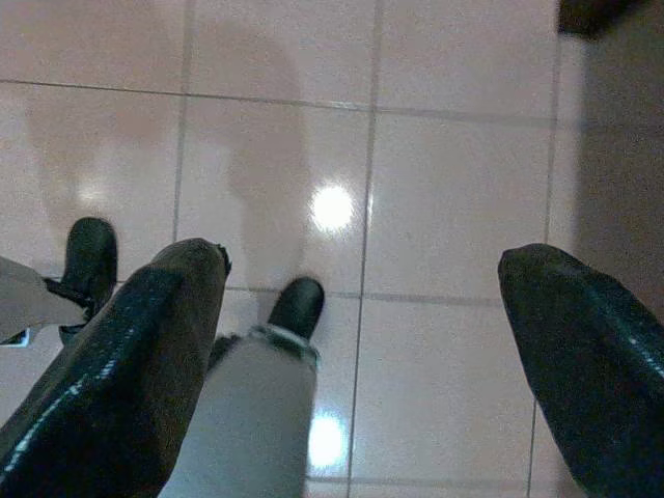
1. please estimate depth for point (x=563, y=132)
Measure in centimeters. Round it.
around 65 cm
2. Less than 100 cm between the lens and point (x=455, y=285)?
yes
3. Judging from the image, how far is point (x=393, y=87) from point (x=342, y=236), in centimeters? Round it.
around 24 cm
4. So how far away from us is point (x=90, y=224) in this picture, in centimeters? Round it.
around 62 cm
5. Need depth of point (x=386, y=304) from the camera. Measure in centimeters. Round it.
around 64 cm
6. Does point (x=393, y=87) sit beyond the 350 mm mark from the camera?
yes
